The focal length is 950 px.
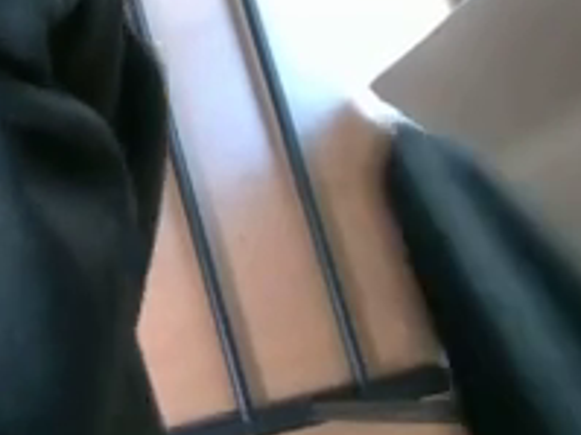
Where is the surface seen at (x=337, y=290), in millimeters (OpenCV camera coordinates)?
(54, 98, 1316)

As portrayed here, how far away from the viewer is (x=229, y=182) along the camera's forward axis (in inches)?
50.94

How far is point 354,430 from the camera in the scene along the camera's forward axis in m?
1.288

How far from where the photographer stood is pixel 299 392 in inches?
49.96

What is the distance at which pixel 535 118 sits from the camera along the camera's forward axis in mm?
1098

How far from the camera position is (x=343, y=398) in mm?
1287

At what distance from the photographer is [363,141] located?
1.363m

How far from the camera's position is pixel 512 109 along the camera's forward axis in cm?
113.5

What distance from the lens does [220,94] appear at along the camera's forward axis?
1.313m

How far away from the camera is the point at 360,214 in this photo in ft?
4.398
